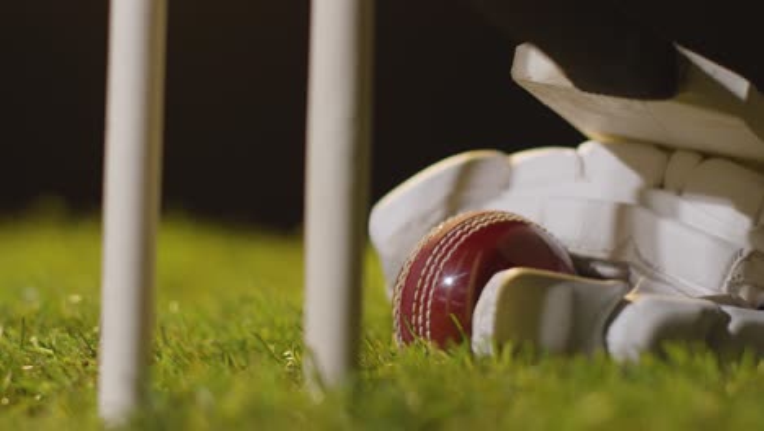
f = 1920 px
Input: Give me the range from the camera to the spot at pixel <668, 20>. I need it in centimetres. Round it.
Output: 70 centimetres
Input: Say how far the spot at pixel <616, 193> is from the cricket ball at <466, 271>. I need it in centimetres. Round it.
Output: 10 centimetres
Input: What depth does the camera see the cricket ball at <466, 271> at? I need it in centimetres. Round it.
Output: 74 centimetres
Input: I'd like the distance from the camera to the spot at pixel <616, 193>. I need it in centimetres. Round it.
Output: 81 centimetres
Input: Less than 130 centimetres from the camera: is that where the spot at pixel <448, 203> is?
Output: yep
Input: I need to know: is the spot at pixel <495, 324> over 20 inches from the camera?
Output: yep
